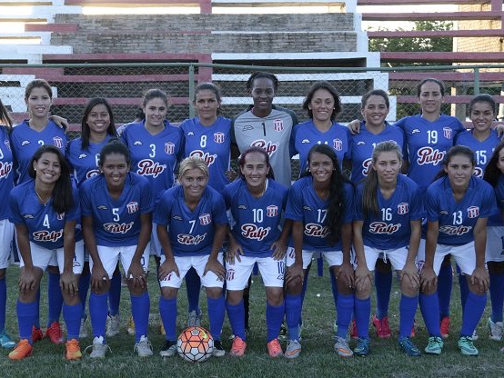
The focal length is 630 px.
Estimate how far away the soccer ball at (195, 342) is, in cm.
409.0
